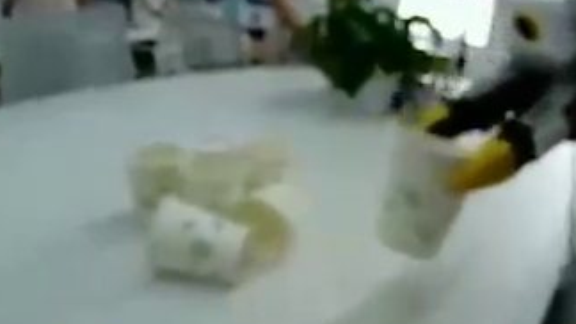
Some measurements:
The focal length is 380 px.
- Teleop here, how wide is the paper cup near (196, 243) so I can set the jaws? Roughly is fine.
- Approx. 6 centimetres
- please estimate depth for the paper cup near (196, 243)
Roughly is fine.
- Approx. 32 centimetres
